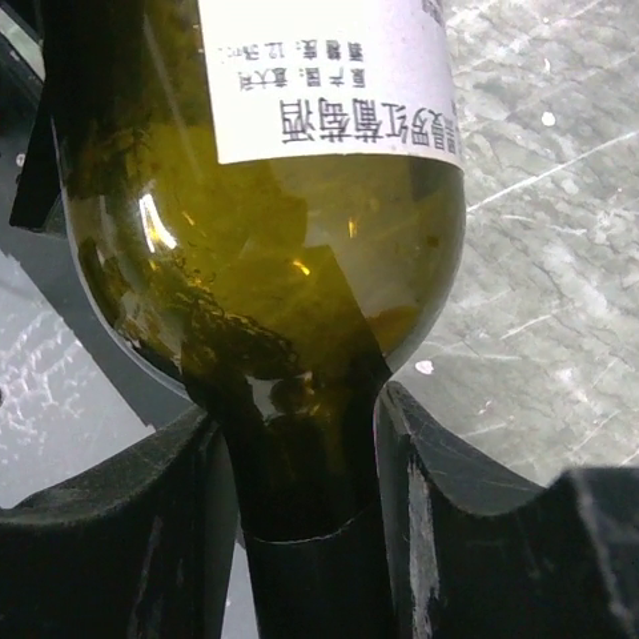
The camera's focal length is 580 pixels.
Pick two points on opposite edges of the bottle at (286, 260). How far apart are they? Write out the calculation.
True span ≈ 7.5 cm
Endpoints: (85, 284), (460, 240)
Span in the image = sqrt((460 - 85)^2 + (284 - 240)^2) = 378 px
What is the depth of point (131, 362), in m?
0.43
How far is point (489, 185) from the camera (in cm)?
33.8
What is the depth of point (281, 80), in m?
0.10
